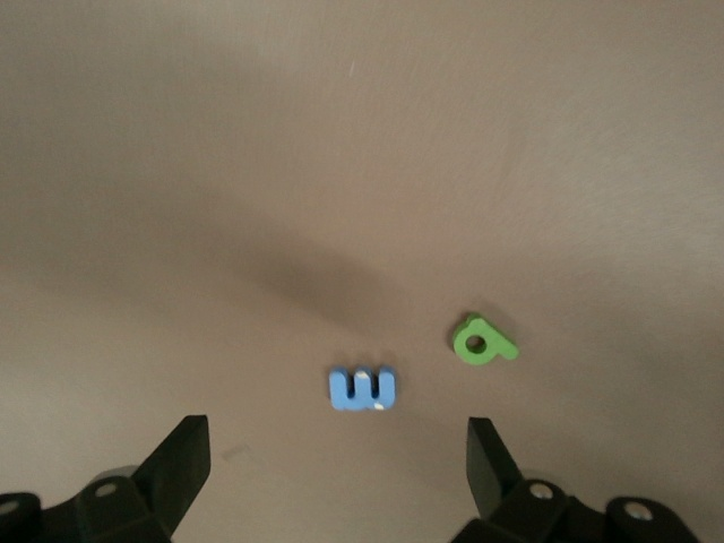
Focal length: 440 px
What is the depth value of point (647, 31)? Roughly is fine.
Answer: 191 millimetres
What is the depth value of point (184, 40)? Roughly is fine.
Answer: 205 millimetres
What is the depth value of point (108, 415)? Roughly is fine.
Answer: 273 millimetres
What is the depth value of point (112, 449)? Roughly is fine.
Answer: 281 millimetres
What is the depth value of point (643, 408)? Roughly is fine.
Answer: 246 millimetres
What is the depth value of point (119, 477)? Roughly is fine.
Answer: 111 millimetres
